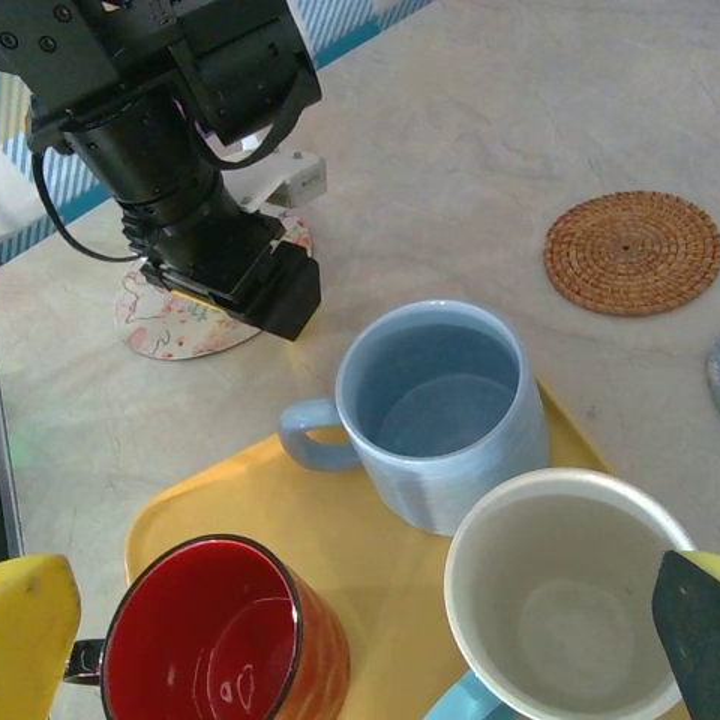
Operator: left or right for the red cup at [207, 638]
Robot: Easy: left.
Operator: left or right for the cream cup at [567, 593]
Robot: Easy: right.
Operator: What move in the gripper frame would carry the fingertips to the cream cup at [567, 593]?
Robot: It's 0.097 m to the right, 0.147 m down and 0.132 m forward.
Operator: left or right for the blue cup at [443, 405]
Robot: Easy: right.
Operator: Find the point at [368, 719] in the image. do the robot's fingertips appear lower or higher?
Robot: The robot's fingertips are higher in the image.
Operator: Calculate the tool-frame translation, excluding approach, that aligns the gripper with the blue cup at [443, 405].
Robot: To center the blue cup at [443, 405] on the tool axis, the gripper moves 0.048 m to the right and 0.105 m down.
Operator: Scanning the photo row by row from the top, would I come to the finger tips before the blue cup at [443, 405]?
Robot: No.
